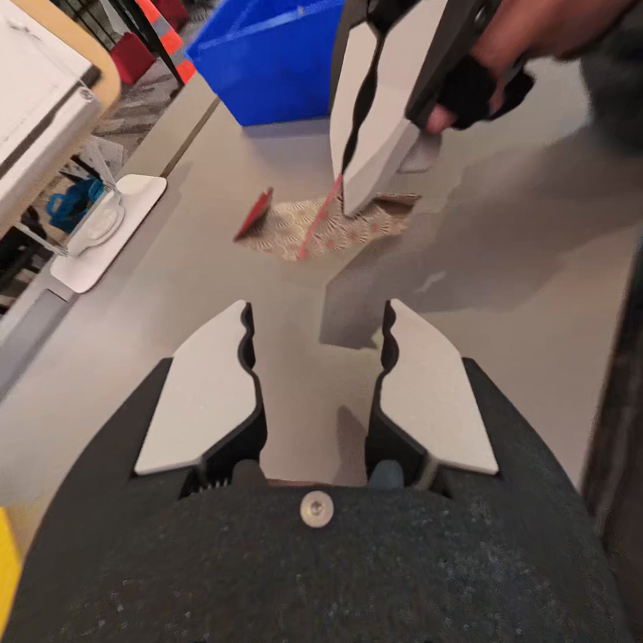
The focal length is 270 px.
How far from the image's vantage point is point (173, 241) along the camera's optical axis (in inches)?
14.67

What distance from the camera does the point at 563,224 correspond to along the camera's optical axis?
0.20 m

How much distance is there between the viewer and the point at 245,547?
4.4 centimetres

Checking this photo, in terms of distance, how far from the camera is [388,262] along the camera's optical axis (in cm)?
23.7

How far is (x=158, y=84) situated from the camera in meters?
2.89

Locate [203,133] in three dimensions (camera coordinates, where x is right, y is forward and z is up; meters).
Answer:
(-0.208, 0.473, 0.330)

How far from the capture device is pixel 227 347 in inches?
3.67

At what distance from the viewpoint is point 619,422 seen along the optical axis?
0.473ft

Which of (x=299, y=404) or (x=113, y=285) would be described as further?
(x=113, y=285)

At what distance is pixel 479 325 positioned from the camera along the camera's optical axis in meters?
0.19

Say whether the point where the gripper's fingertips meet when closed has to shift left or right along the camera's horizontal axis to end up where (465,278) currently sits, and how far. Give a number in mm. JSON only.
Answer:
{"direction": "right", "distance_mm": 111}

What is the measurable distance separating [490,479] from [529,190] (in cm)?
24.6

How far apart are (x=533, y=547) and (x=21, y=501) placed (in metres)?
0.45

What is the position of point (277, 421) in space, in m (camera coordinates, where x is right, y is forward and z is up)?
(-0.035, 0.217, -0.080)

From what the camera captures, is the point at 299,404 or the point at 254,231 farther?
the point at 299,404

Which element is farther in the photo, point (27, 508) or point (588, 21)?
point (27, 508)

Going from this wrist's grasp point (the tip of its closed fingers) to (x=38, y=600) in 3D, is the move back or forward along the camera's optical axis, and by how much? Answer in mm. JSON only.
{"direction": "back", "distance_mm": 101}

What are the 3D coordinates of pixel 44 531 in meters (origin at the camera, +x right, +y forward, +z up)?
(-0.051, 0.049, -0.038)

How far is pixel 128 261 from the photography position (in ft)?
1.30

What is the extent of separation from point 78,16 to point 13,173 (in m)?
5.60

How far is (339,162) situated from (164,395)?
0.15 m

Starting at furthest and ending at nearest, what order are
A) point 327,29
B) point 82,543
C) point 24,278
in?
1. point 24,278
2. point 327,29
3. point 82,543

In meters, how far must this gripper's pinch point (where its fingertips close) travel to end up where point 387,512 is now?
0.10

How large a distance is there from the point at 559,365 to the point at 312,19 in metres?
0.36

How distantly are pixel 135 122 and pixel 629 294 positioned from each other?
378.8cm

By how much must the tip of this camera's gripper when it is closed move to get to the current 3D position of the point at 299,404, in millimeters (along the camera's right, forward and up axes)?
(-17, 73, -76)

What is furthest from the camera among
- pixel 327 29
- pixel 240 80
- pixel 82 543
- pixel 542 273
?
pixel 240 80
